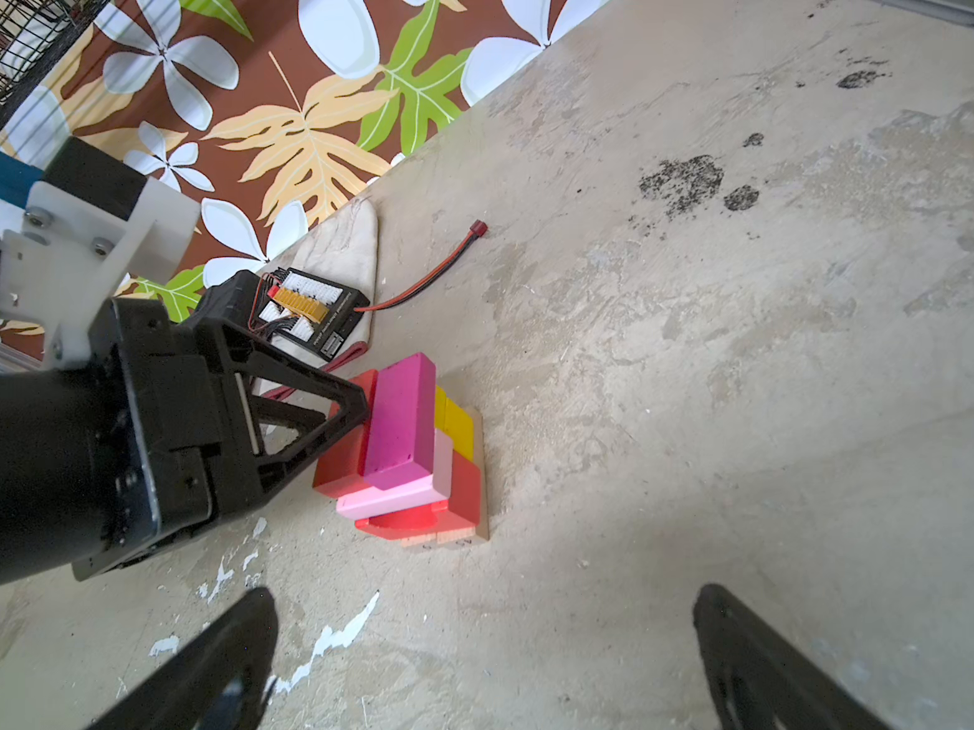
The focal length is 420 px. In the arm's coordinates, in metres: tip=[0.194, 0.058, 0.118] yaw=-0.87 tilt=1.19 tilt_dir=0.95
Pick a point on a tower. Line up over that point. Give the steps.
Tower: pixel (409, 453)
Spot straight below the gripper: (622, 658)
Offset right in the image ≈ -0.056 m
Offset up in the image ≈ 0.068 m
Image right, in the arm's axes = (cos(yaw), sin(yaw)) = (cos(-0.87), sin(-0.87)) = (0.645, -0.764)
Image up, in the arm's axes = (-sin(yaw), cos(yaw)) = (0.764, 0.645)
Move = offset right × image right + offset up × image up = -0.056 × (0.645, -0.764) + 0.068 × (0.764, 0.645) = (0.016, 0.087) m
Goal = tip + move = (0.194, 0.058) + (0.016, 0.087) = (0.210, 0.145) m
Distance to move = √(0.016² + 0.087²) = 0.088 m
Already lined up (within 0.02 m)? 0.088 ≥ 0.02, so no
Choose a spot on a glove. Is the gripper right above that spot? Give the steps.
Glove: pixel (348, 246)
Spot straight below the gripper: (622, 658)
Offset right in the image ≈ -0.224 m
Offset up in the image ≈ 0.378 m
Image right, in the arm's axes = (cos(yaw), sin(yaw)) = (cos(-0.87), sin(-0.87)) = (0.645, -0.764)
Image up, in the arm's axes = (-sin(yaw), cos(yaw)) = (0.764, 0.645)
Move = offset right × image right + offset up × image up = -0.224 × (0.645, -0.764) + 0.378 × (0.764, 0.645) = (0.144, 0.415) m
Goal = tip + move = (0.194, 0.058) + (0.144, 0.415) = (0.338, 0.473) m
Distance to move = √(0.144² + 0.415²) = 0.439 m
Lined up (within 0.02 m)? 0.439 ≥ 0.02, so no
